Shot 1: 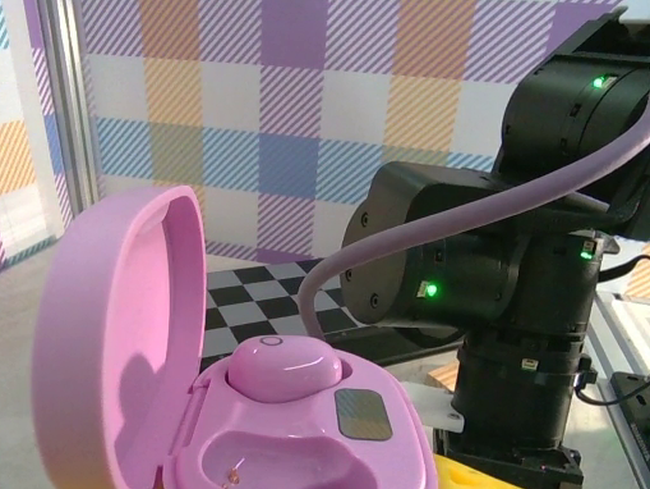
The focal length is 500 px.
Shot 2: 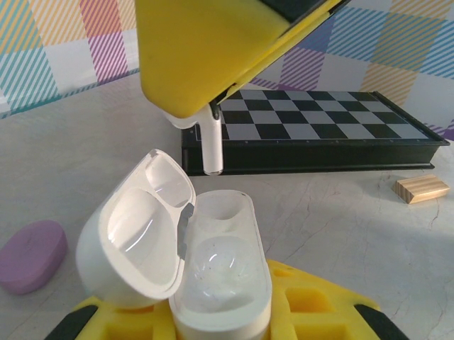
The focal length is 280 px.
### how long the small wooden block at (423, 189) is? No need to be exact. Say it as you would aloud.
Sixty-five millimetres.

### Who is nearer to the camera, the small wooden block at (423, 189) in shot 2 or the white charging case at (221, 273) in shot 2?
The white charging case.

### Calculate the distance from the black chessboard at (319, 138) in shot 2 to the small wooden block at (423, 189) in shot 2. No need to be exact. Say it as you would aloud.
One hundred thirty-seven millimetres.

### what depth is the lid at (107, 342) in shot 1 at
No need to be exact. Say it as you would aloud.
Sixty-two millimetres.

